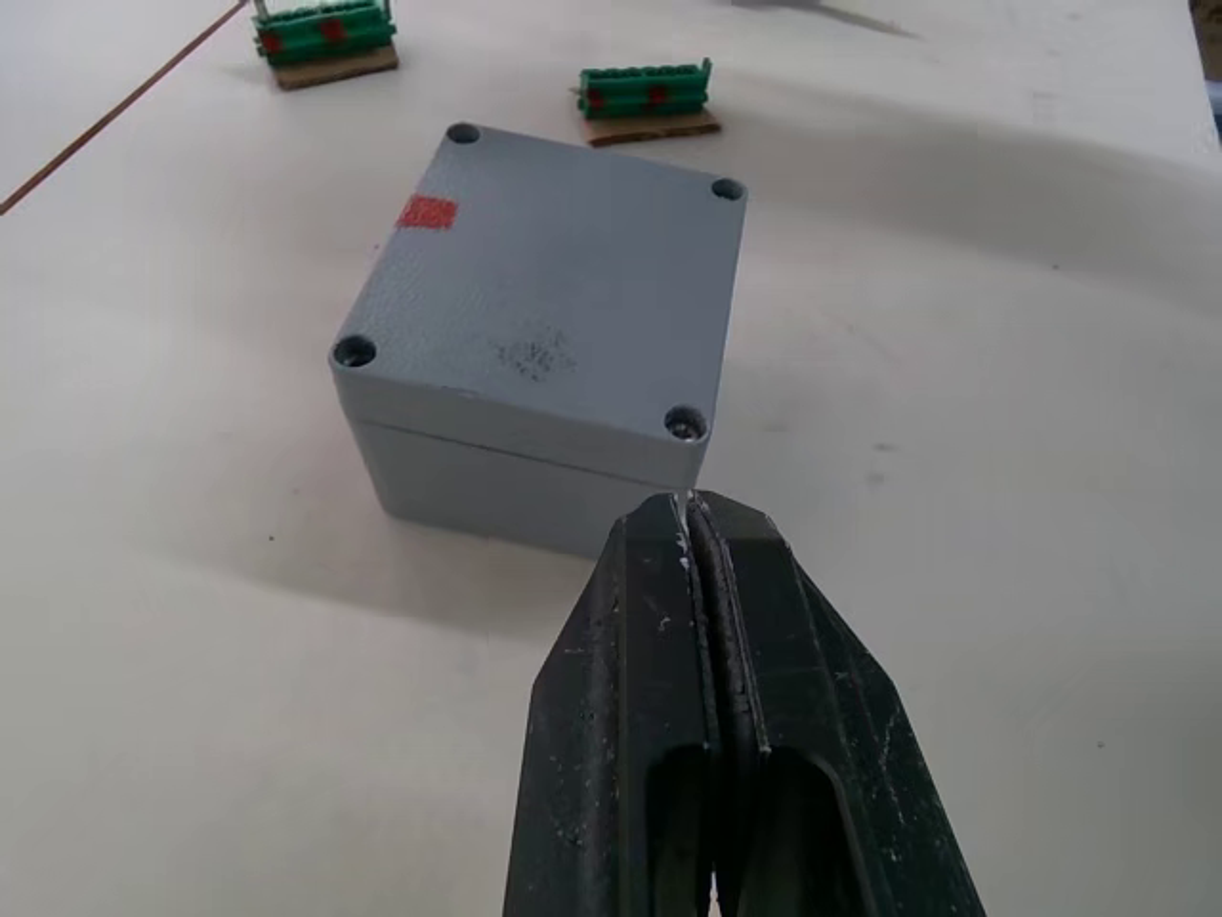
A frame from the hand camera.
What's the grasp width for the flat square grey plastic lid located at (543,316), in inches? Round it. about 3 in
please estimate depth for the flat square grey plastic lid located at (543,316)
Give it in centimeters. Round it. about 15 cm
